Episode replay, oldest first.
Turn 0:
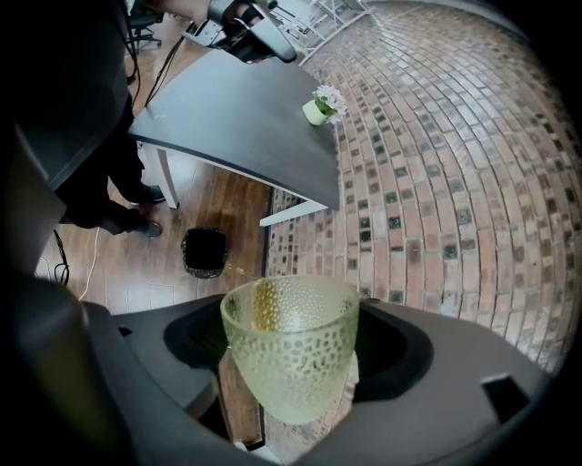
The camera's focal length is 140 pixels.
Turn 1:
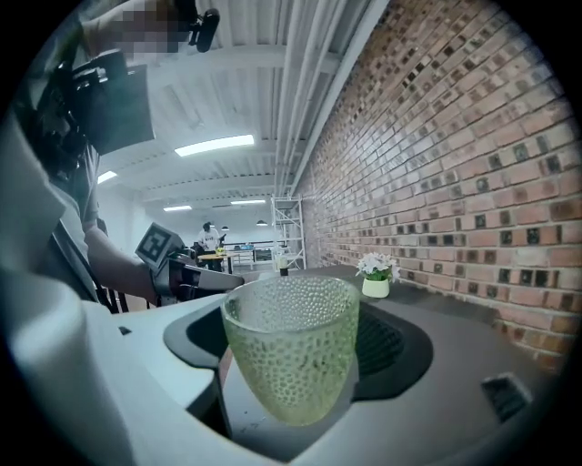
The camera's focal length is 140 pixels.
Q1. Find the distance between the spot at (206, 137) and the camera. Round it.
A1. About 80 in.

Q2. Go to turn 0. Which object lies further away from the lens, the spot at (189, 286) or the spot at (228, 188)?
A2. The spot at (228, 188).

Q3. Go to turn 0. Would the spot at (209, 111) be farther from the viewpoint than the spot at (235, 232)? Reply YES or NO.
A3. NO.

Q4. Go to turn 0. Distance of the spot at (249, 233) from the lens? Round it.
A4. About 45 in.

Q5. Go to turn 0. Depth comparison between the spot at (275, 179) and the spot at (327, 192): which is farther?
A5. The spot at (327, 192).

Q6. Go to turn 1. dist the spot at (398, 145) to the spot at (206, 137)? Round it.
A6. About 113 in.

